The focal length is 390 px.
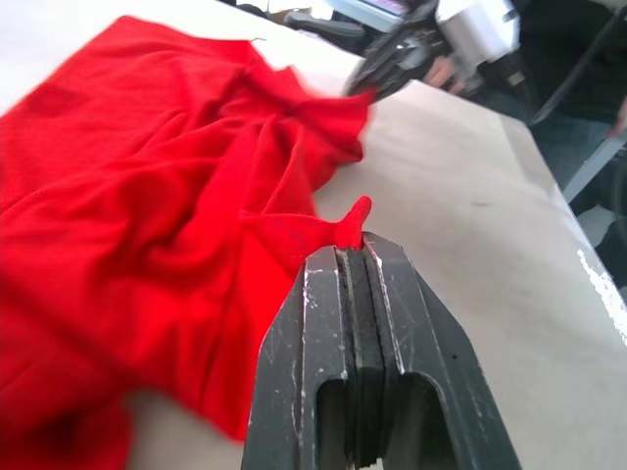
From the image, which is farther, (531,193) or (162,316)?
(531,193)

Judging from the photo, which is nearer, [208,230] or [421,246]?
[208,230]

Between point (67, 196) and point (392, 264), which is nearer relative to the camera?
point (392, 264)

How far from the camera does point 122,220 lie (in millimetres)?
156

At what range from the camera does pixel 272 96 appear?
29.6cm

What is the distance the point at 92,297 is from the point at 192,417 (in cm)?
5.5

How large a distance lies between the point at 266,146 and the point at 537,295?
202 mm

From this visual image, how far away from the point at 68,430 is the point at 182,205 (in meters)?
0.10

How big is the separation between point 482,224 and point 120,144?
0.872 ft

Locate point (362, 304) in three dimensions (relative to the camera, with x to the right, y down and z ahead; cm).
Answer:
(0.9, 1.2, 6.8)

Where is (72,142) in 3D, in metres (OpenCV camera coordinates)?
(-0.139, -0.053, 0.220)

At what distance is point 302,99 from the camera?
0.929ft

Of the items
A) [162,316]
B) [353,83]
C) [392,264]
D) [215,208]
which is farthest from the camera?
[353,83]

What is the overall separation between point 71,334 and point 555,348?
0.24 metres

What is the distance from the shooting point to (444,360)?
0.188ft

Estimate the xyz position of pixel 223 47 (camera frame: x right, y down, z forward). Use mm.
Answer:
(-83, -173, 356)

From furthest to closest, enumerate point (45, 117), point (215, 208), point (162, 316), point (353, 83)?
point (353, 83)
point (45, 117)
point (215, 208)
point (162, 316)

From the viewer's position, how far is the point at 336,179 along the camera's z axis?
0.956ft

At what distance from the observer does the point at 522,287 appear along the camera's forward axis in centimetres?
25.9

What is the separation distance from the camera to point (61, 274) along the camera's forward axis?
0.12 m

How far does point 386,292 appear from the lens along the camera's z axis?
0.219ft

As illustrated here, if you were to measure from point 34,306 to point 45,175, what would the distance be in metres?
0.10

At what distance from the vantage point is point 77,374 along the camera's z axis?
111mm
